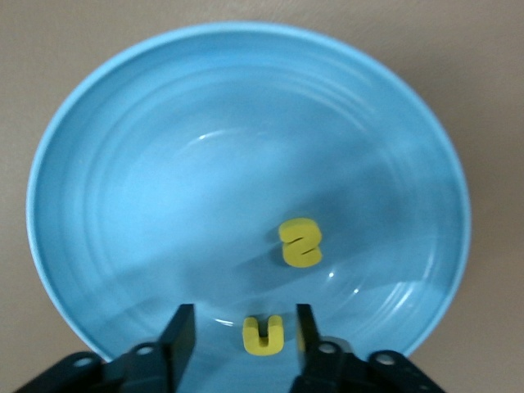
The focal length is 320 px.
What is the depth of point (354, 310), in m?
0.173
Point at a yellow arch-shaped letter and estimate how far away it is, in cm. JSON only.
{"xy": [264, 335], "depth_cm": 18.3}
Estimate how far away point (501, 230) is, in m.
0.164
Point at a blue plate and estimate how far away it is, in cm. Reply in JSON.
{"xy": [124, 164], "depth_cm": 14.6}
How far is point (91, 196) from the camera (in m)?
0.149
